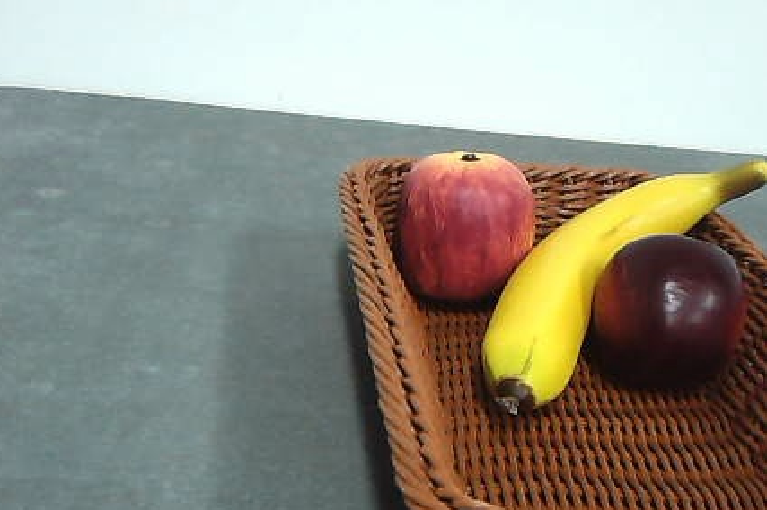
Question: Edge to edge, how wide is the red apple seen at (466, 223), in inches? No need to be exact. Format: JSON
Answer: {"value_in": 3}

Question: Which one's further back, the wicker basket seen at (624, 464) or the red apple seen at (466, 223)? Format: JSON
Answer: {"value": "red apple"}

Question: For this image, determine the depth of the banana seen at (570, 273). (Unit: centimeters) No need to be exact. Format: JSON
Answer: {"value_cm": 37}

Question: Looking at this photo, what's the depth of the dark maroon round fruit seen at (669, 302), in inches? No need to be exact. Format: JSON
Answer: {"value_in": 13}

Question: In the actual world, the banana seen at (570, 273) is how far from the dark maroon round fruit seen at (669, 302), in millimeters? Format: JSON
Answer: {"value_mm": 49}

